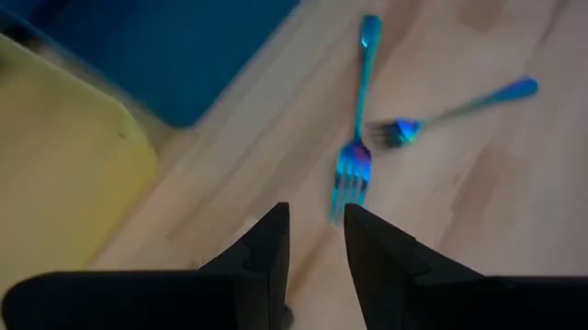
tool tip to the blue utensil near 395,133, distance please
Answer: around 16.9 cm
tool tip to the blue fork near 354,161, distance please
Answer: around 12.3 cm
